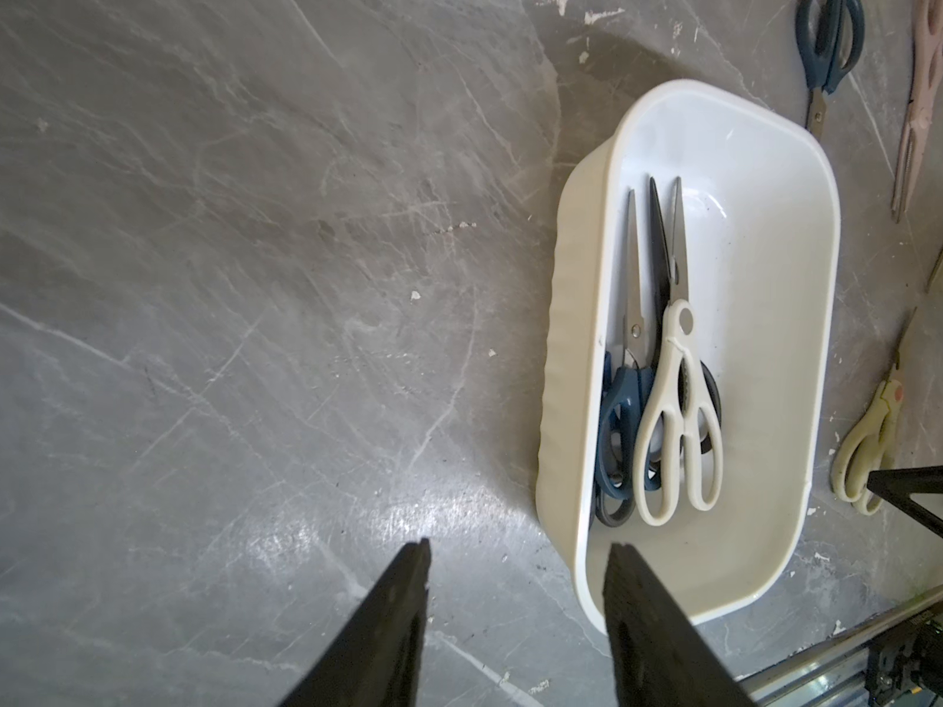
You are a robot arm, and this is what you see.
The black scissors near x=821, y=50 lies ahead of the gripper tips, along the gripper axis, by 29.4 cm.
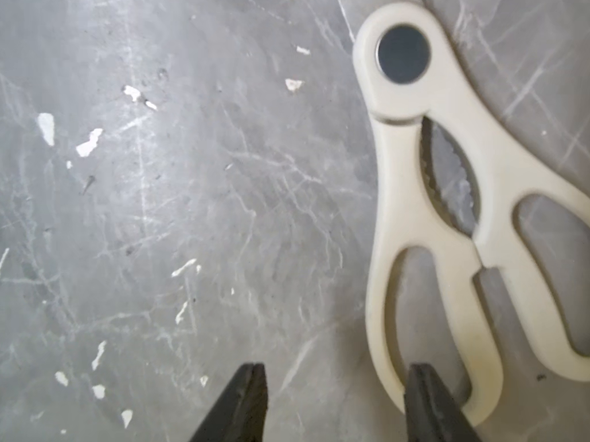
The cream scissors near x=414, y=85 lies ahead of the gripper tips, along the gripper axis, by 5.7 cm.
